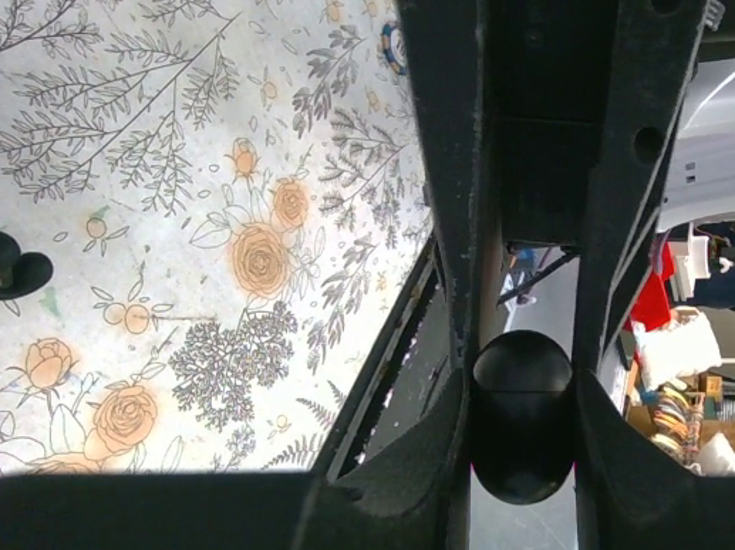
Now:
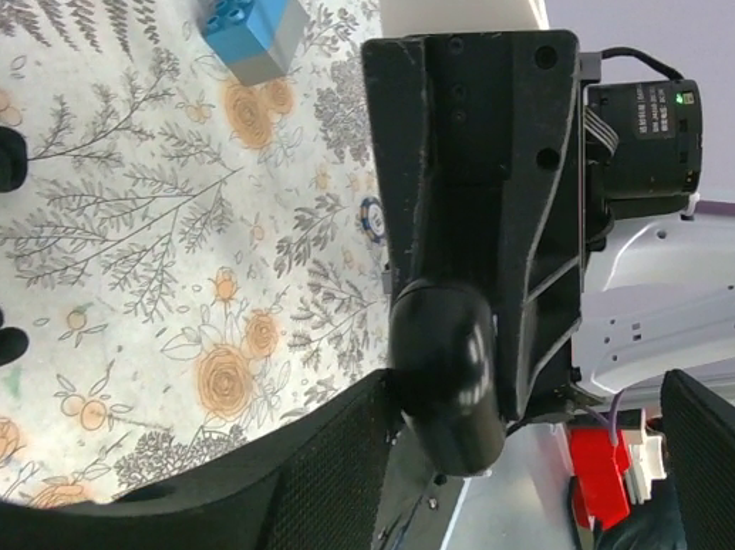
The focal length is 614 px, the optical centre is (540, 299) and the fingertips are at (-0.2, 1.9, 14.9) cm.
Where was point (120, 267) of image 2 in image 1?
[127, 161]
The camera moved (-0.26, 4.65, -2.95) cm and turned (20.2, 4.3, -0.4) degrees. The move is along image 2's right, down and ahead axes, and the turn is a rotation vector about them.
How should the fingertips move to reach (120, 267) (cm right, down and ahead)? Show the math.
Same point in image 1: (127, 161)
Lens distortion: small
Corrected for the turn = (127, 161) rotated by (-20.2, -4.3, 0.4) degrees = (65, 376)
Parallax in y = 376 - 267 = 109 px
Pixels from centre = 376 - 299 = 77 px
Depth = (focal length * move down - pixels from centre * move ahead) / parallax = (614 * 4.65 - 77 * (-2.95)) / 109 = (2855.1 - (-227.15)) / 109 = 3082.25 / 109 = 28.3 cm
Right of the camera ≈ -19.6 cm
Down from the camera ≈ -1.5 cm
From the fingertips = (right, down, depth) - fingertips = (-19.6, -1.5, 28.3) - (-0.2, 1.9, 14.9) = (-19.4, -3.4, 13.4) cm
Between the fingers? no
